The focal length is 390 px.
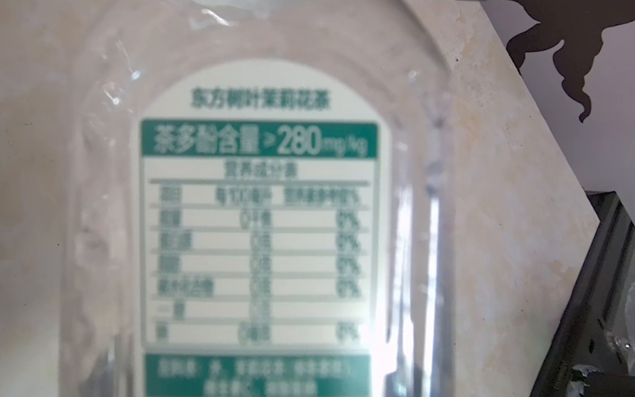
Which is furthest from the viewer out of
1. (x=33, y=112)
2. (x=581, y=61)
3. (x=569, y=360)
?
(x=581, y=61)

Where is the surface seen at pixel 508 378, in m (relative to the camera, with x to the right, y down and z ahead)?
(0.148, 0.131, 0.369)

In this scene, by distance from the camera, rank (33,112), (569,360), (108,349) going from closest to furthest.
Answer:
1. (108,349)
2. (33,112)
3. (569,360)

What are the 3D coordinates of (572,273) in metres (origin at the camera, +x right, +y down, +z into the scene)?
(0.263, 0.069, 0.482)

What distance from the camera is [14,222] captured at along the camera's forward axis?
0.159 m

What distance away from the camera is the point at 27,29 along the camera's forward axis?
0.172 m

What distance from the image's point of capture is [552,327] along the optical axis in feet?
1.413

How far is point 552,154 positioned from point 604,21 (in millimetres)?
168

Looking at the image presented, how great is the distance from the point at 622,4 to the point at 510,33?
11.9 centimetres

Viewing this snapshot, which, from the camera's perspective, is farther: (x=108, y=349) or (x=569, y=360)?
(x=569, y=360)

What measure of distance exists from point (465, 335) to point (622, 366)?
0.229 meters

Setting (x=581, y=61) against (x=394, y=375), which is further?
(x=581, y=61)

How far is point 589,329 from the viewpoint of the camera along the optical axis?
0.452 metres

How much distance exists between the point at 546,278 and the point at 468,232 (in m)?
0.121

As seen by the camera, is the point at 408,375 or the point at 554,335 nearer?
the point at 408,375

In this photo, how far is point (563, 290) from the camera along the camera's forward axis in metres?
0.462

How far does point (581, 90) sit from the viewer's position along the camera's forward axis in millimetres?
573

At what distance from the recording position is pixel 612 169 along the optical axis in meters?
0.600

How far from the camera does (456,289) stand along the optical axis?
353 millimetres

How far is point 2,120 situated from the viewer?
0.160 metres

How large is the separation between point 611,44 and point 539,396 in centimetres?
40.6

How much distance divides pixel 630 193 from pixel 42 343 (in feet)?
2.272

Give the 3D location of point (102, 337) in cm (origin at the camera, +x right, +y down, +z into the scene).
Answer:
(-2.8, 1.6, 4.8)
